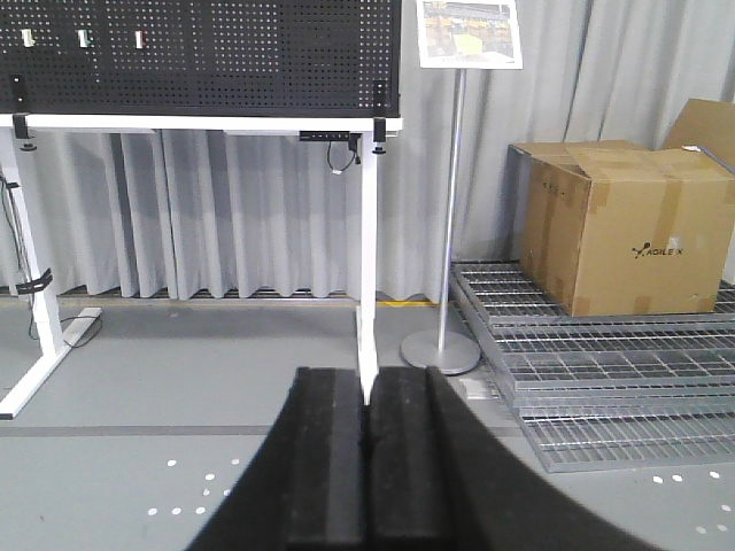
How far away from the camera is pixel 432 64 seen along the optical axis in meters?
1.57

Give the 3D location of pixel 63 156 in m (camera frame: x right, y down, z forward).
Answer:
(-1.130, -0.383, 2.144)

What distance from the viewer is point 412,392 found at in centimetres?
11.1

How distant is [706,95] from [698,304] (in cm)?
86.5

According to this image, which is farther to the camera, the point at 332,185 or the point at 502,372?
the point at 332,185

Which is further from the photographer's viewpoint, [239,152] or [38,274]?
[239,152]

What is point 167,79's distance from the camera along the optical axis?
1393mm

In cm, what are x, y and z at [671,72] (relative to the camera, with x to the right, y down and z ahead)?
(114.4, -69.9, 214.7)

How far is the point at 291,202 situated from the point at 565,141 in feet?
3.74

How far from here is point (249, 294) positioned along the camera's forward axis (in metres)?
2.36

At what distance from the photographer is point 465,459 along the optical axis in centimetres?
8.5

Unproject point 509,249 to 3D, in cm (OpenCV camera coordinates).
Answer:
(63.4, -4.0, 251.8)

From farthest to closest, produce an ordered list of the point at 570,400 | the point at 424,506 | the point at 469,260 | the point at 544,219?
the point at 469,260
the point at 544,219
the point at 570,400
the point at 424,506

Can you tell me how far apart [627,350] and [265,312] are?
1.32m

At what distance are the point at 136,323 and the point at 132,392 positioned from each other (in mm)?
487

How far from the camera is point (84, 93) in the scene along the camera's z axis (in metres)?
1.39

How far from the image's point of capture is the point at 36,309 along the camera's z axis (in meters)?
1.83

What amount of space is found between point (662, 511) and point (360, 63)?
1274mm

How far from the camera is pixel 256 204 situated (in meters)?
2.26

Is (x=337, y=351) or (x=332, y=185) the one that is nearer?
(x=337, y=351)

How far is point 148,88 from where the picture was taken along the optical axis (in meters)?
1.40

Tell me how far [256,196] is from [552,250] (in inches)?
44.52

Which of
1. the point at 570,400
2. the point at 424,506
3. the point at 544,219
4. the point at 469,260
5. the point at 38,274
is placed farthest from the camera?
the point at 469,260
